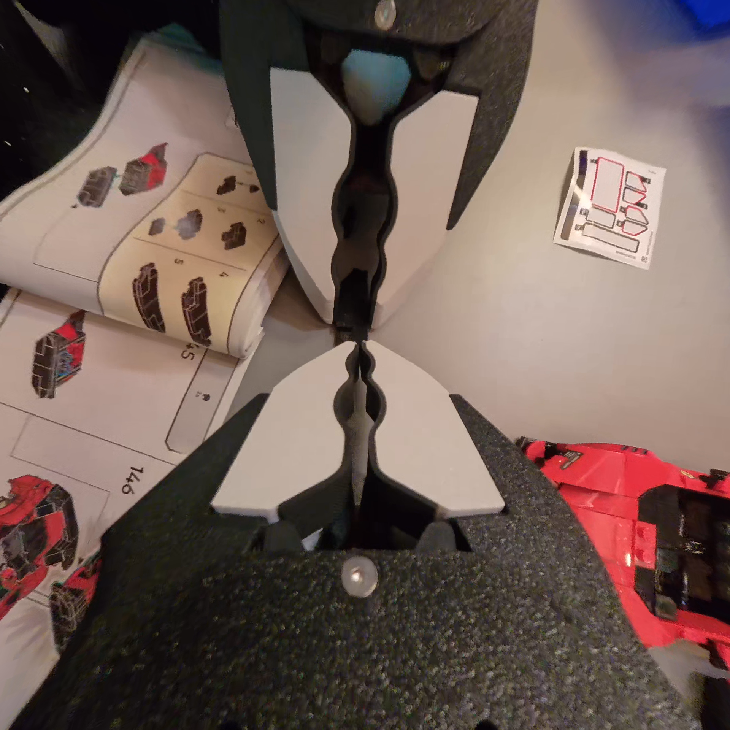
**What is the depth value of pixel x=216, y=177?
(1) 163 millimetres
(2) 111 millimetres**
1

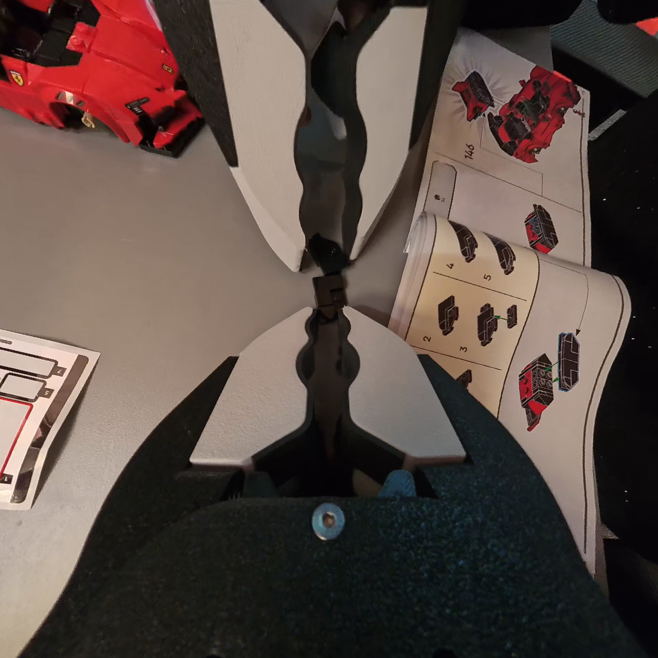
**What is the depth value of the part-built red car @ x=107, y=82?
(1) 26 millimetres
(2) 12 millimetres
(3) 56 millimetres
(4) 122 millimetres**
4

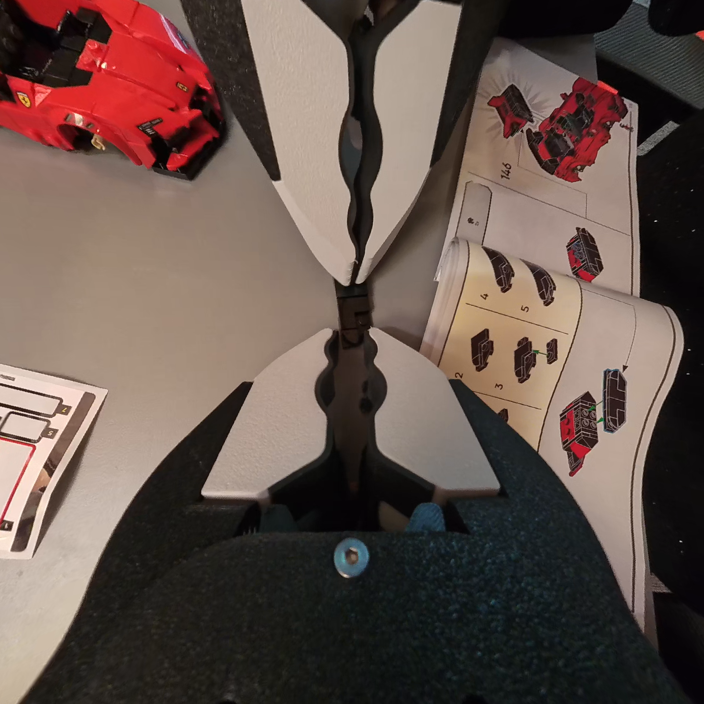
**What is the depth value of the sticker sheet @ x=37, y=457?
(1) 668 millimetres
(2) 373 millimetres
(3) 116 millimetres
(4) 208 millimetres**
3

